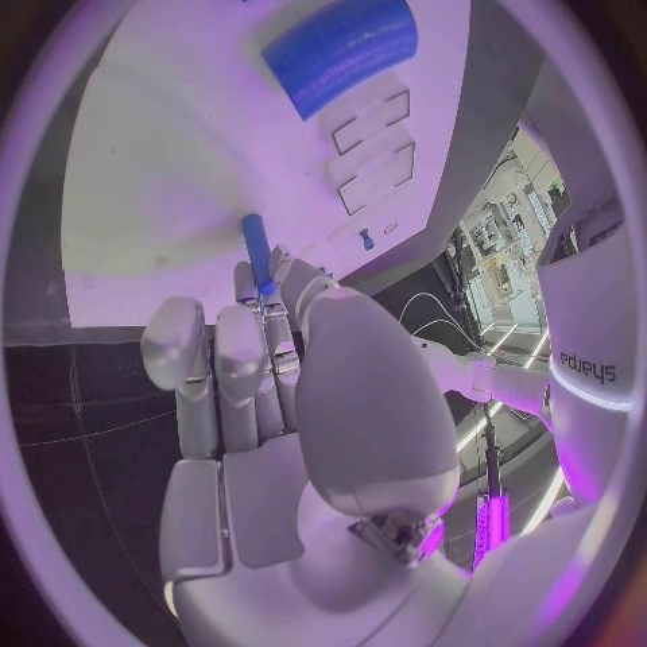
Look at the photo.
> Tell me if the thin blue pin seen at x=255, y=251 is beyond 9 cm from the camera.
yes
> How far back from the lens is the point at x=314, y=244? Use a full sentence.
The z-distance from the camera to the point at x=314, y=244 is 21.6 cm.
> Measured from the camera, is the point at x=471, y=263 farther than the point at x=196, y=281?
yes
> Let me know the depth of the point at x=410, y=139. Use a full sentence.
The camera is separated from the point at x=410, y=139 by 10.3 cm.
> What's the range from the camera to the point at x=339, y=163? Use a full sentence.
Judging by eye, the point at x=339, y=163 is 11.6 cm from the camera.
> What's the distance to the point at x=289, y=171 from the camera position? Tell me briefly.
The point at x=289, y=171 sits 11.4 cm from the camera.
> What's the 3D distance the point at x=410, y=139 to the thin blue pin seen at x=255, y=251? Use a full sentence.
From the point at x=410, y=139 to the thin blue pin seen at x=255, y=251 it is 14.0 cm.
